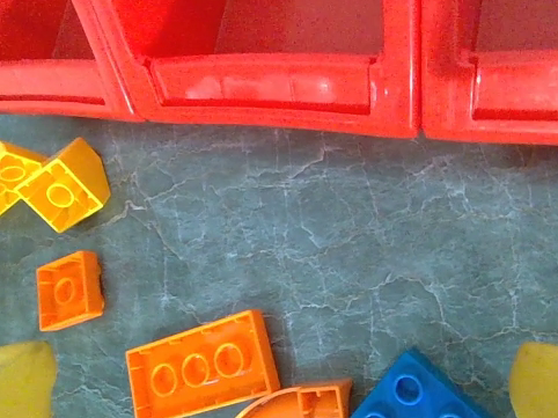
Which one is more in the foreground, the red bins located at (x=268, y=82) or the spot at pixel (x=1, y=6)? red bins located at (x=268, y=82)
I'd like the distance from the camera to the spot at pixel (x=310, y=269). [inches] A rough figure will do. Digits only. 7
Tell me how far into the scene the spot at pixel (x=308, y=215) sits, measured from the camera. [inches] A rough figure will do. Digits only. 8
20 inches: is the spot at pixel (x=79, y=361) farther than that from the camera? no
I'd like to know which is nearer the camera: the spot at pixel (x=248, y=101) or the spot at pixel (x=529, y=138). spot at pixel (x=529, y=138)
